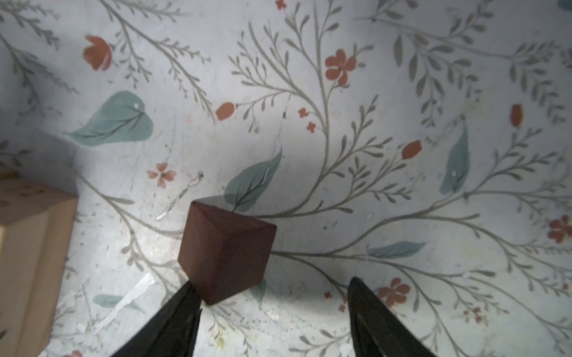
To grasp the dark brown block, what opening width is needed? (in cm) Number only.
3.8
